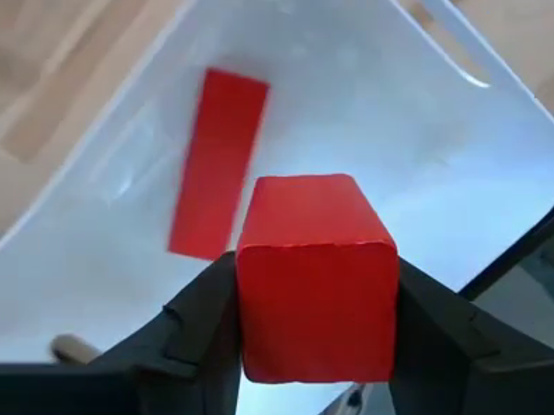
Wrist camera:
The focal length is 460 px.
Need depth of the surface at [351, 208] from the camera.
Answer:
10.3 cm
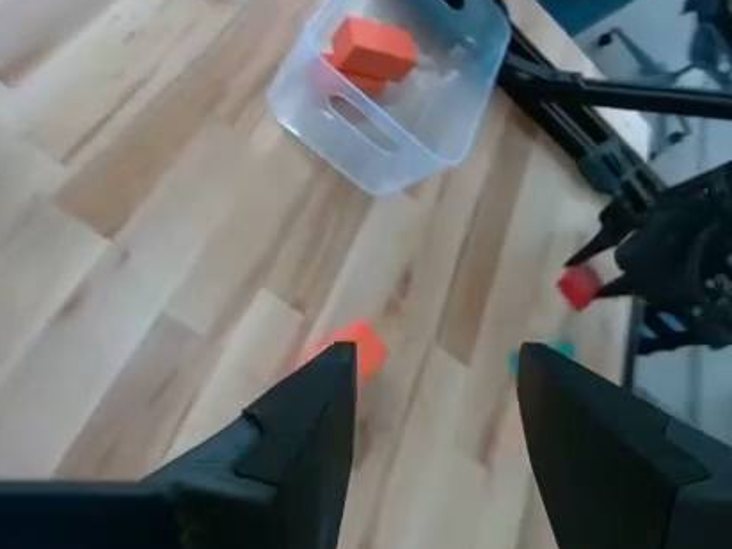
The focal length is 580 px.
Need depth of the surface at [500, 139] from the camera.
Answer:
57.0 cm
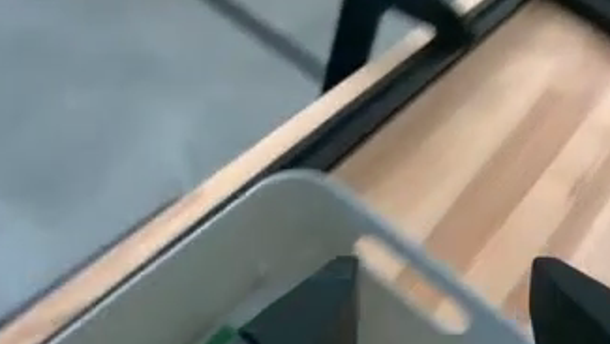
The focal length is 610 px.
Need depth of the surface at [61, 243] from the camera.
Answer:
121.6 cm
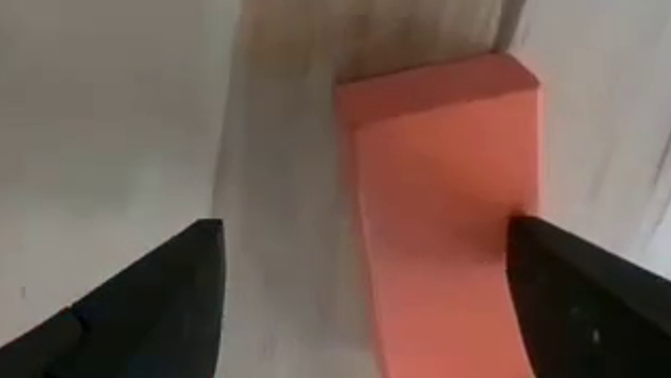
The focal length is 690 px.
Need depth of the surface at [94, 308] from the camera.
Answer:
7.5 cm
